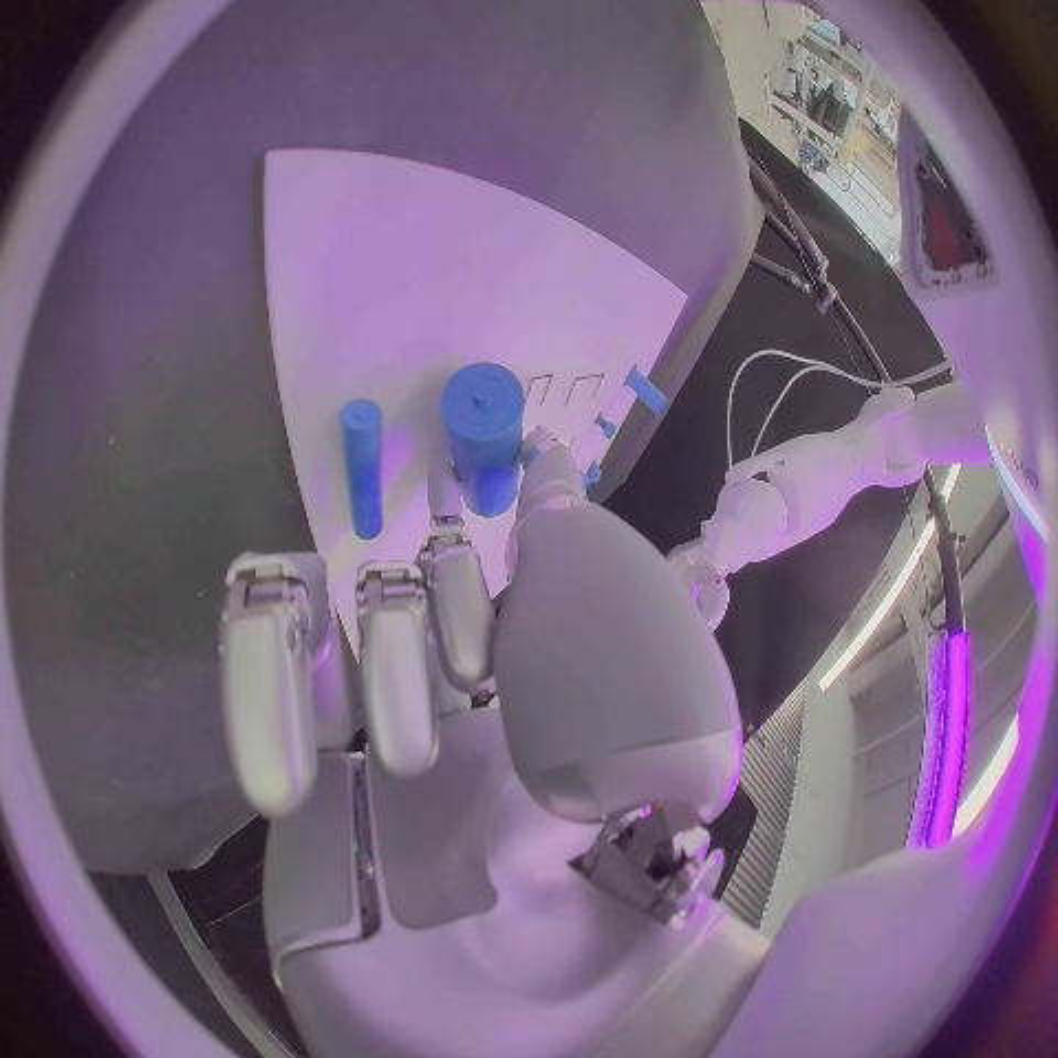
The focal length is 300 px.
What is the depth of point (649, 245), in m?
0.156
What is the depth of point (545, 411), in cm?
19.2
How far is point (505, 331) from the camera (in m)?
0.126
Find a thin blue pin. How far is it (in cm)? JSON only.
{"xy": [362, 463], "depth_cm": 9.4}
